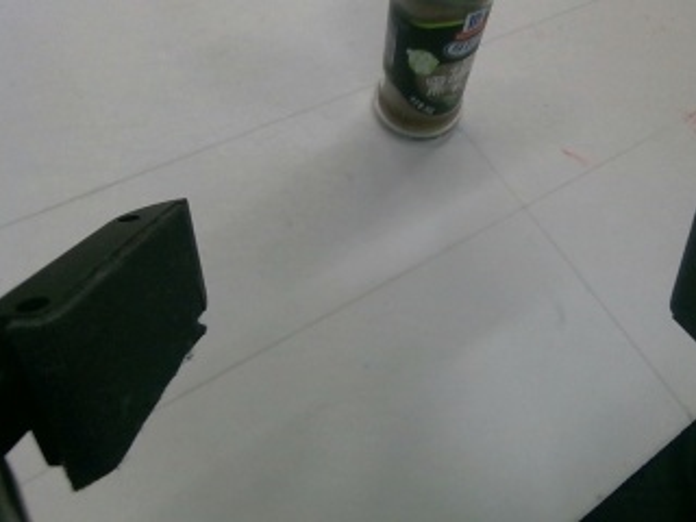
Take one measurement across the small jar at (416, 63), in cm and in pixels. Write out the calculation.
Real size: about 3.5 cm
Edges: (383, 58), (469, 72)
Size in pixels = sqrt((469 - 383)^2 + (72 - 58)^2) = 87 px
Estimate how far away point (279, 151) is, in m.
0.206
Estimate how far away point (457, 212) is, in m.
0.204
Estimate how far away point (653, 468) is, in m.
0.169
